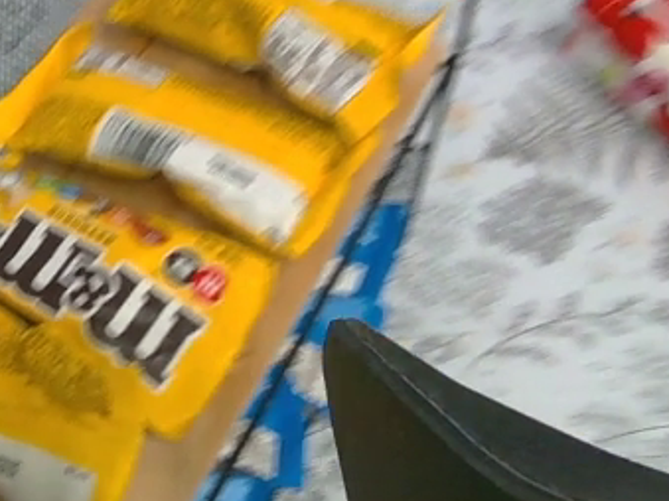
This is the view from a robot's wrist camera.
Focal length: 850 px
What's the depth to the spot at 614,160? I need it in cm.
55.0 cm
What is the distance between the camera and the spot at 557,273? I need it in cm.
50.7 cm
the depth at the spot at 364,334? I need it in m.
0.136 m
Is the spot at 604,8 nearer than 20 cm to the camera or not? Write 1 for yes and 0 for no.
0
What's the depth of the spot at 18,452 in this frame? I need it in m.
0.241 m
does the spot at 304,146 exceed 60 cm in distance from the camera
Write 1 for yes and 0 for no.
0
